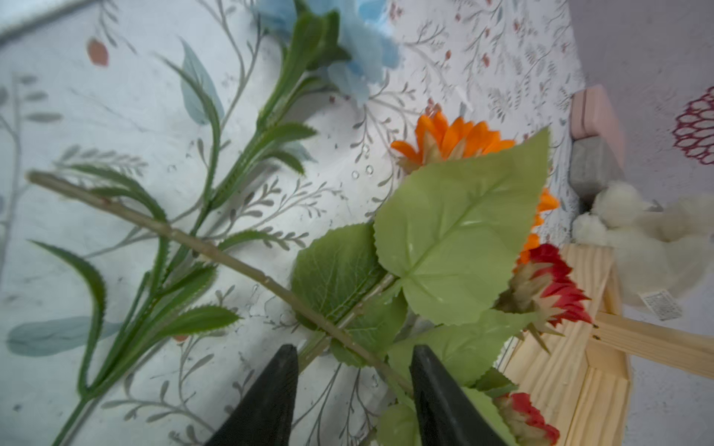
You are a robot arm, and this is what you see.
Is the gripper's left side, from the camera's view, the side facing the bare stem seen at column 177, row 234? yes
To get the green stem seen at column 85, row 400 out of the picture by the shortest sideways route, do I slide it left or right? left
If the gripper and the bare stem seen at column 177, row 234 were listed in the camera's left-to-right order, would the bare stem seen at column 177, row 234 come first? yes
